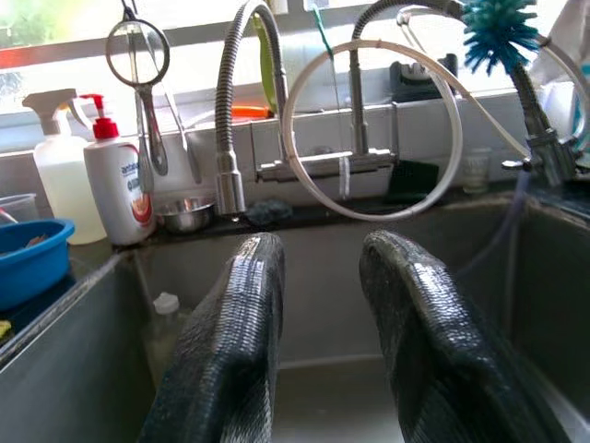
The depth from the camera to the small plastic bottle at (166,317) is 467 mm.
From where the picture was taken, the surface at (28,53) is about 499 mm away.
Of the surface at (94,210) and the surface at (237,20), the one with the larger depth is the surface at (94,210).
